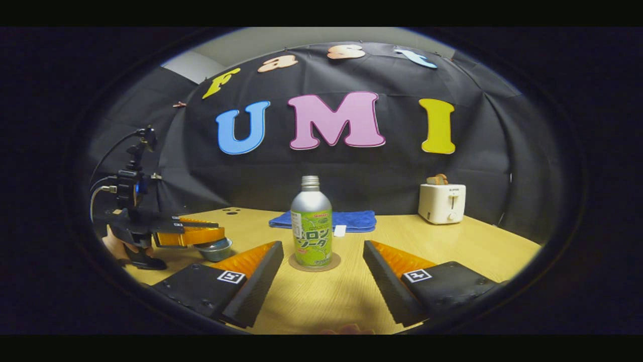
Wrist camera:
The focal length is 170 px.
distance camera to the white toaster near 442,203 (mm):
385
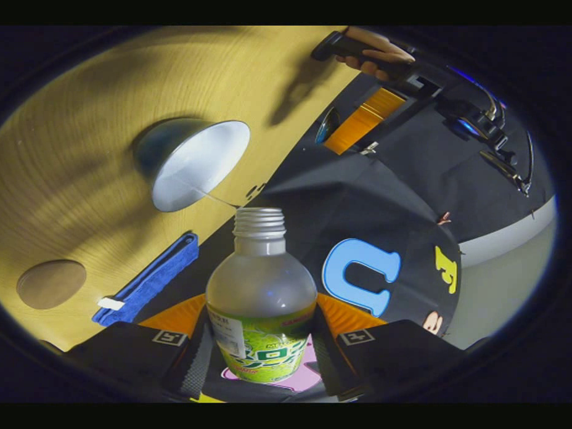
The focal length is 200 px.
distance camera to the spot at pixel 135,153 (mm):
112
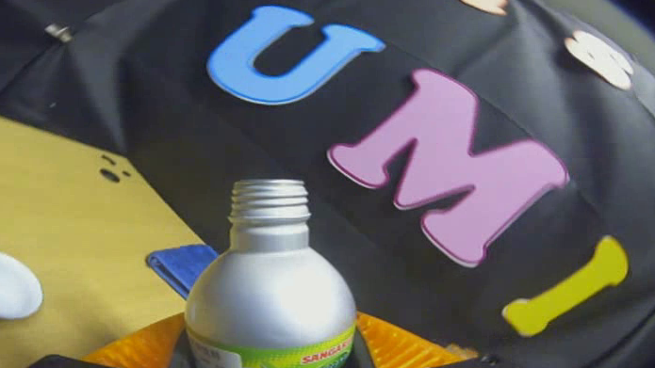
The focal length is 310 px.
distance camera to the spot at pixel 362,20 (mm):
519
